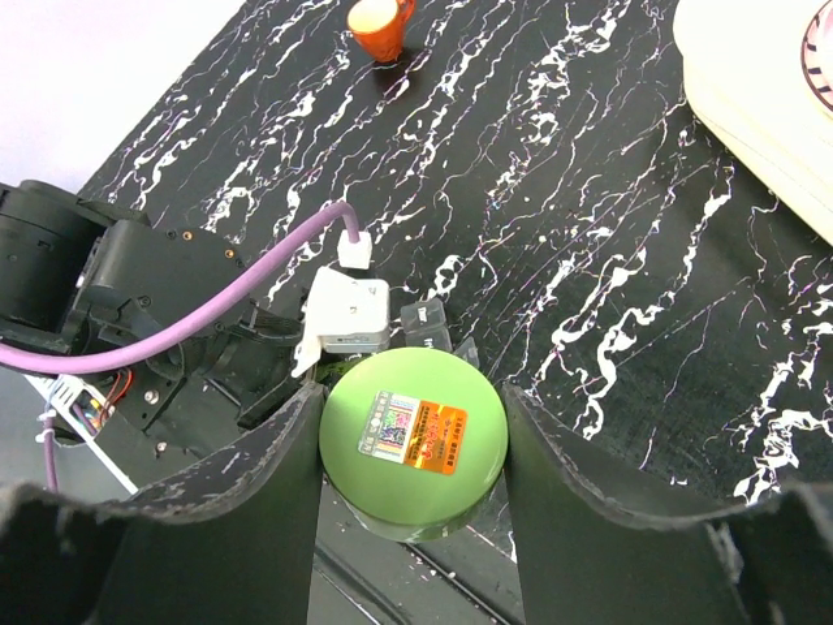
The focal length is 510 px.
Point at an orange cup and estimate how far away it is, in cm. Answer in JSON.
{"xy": [371, 33], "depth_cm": 58.2}
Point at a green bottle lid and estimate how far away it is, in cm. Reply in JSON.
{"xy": [414, 435], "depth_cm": 12.7}
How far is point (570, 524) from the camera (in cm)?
8.1
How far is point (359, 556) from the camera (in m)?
0.424
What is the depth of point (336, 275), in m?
0.315
